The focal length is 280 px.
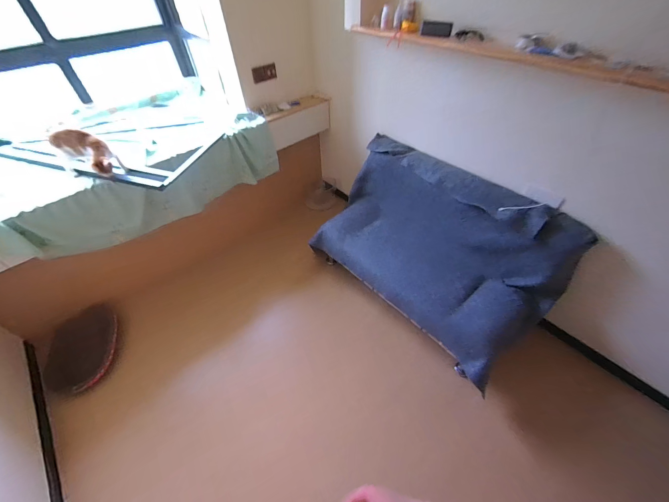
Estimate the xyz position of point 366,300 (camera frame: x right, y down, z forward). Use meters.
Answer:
(0.234, 0.354, 2.018)

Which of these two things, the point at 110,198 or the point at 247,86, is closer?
the point at 110,198

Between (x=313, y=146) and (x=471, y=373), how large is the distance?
1859mm

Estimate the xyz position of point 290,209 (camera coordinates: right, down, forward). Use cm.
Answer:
(-33.7, -31.9, 219.2)

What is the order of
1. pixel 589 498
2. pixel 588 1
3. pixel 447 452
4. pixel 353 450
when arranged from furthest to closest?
1. pixel 353 450
2. pixel 447 452
3. pixel 589 498
4. pixel 588 1

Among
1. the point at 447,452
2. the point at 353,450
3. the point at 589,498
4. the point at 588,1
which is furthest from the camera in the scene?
the point at 353,450

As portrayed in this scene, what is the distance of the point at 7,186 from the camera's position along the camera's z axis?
133.2cm

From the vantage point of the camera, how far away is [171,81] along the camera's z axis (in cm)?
205.3

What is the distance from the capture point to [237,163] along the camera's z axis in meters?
1.765

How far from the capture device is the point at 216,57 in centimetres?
172.9

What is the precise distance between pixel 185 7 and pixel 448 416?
10.189 feet

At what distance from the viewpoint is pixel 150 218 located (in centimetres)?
163.3

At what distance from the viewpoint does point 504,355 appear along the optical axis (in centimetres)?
149.7

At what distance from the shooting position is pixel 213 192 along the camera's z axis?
1.795m

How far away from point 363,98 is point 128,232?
5.589 feet

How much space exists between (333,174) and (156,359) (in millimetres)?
1863

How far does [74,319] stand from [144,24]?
74.17 inches

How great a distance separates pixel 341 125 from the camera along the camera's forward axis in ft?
7.063

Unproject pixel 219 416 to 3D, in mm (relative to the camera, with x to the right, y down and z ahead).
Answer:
(-739, 1068, 1823)

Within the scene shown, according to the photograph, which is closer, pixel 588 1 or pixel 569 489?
pixel 588 1

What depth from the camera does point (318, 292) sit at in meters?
2.120

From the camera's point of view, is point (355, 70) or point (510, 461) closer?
point (510, 461)

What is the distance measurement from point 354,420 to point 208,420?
0.954m
